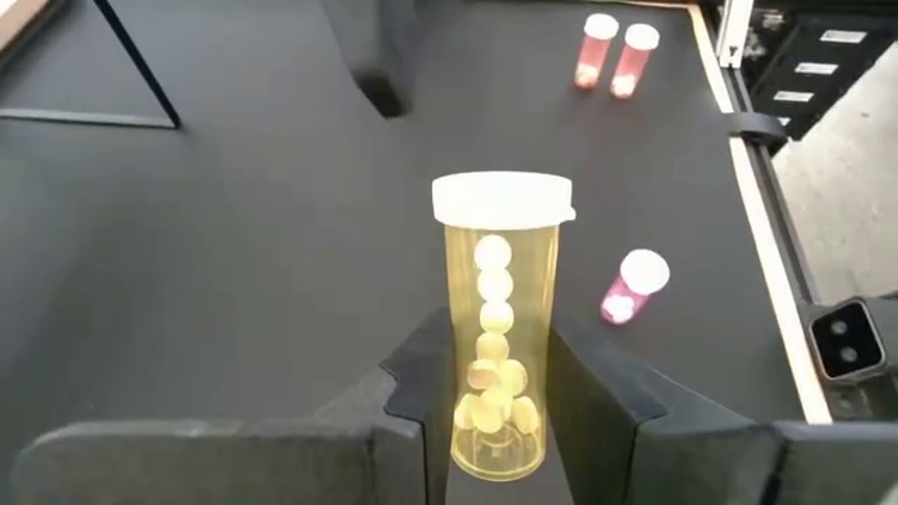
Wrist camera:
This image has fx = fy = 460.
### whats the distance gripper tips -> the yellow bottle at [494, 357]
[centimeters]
1.6 cm in a straight line.

